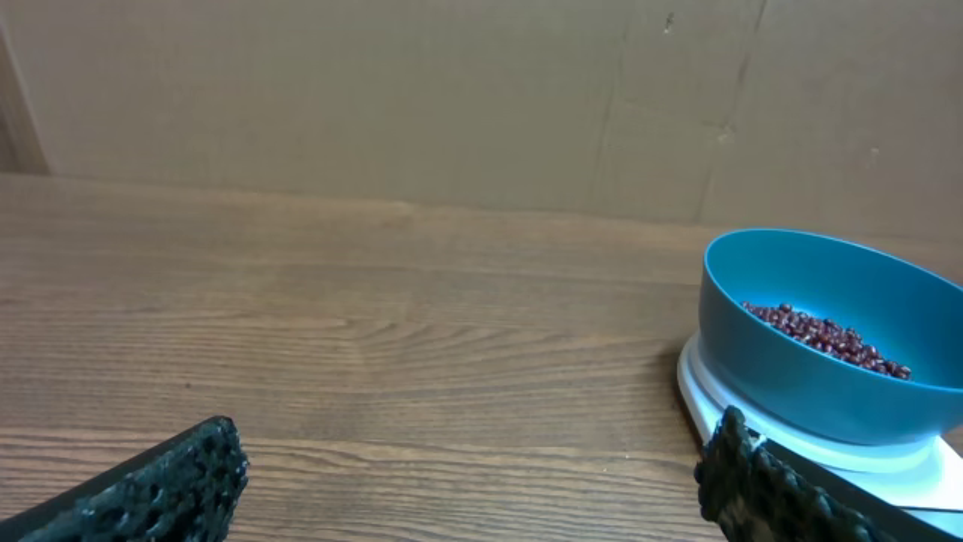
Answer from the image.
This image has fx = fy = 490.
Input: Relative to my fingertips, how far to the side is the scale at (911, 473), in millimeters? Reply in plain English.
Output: The lateral shift required before the jaws line up with the scale at (911, 473) is 245 millimeters to the right.
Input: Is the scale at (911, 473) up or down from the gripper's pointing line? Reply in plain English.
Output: To aim directly at the scale at (911, 473), the end effector must shift, in its own frame, down.
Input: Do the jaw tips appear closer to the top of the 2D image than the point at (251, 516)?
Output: Yes.
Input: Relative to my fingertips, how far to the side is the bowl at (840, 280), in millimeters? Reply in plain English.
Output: The lateral shift required before the jaws line up with the bowl at (840, 280) is 267 millimeters to the right.
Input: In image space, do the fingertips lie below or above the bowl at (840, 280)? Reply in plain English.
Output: The fingertips appear below the bowl at (840, 280) in the 2D image.
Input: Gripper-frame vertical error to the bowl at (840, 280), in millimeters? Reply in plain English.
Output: The up/down move of the end effector in its own frame that lines it up with the bowl at (840, 280) is 93 millimeters down.
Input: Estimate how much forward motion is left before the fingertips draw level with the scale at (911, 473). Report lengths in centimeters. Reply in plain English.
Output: The scale at (911, 473) lies ahead of the gripper tips, along the gripper axis, by 12.8 centimeters.
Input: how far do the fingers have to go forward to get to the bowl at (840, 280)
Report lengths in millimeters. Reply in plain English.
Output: For the fingertips to be even with the bowl at (840, 280), the arm must advance 252 millimeters.
